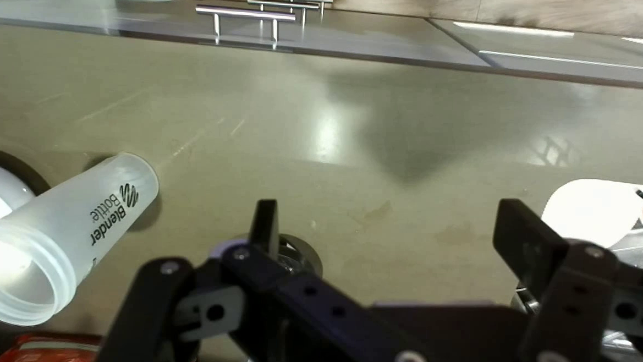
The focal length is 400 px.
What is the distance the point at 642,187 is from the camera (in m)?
0.420

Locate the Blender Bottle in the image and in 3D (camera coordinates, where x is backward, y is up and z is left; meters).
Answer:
(88, 214), at (-0.360, -0.030, 0.210)

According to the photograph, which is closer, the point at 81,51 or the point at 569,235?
the point at 81,51

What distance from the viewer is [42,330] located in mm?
616

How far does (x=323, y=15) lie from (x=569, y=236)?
83.3 centimetres

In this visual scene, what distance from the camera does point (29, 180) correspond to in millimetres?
496

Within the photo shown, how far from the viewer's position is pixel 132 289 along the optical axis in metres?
0.100

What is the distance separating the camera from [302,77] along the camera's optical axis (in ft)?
1.335

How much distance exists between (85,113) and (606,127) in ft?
1.791

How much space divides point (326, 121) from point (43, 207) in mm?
270

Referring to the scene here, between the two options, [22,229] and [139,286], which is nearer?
[139,286]

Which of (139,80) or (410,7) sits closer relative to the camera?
(139,80)

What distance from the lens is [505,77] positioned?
15.24 inches

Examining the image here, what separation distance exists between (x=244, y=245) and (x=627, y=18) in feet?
4.968

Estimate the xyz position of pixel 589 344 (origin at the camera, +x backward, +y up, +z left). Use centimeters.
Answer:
(-7.5, -3.0, -4.9)

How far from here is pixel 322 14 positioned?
106.0 cm

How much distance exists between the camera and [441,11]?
4.087 feet

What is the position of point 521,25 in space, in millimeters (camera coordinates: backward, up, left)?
(-1242, 476, -610)
